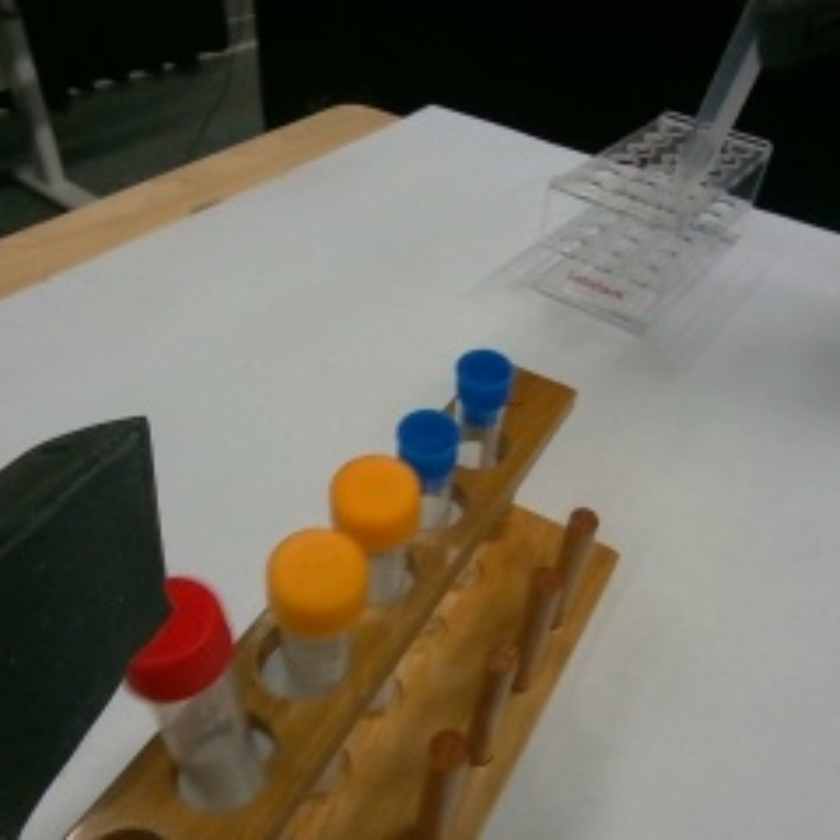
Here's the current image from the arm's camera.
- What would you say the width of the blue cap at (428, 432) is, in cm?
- 1.4 cm
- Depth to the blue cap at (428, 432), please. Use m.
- 0.195 m
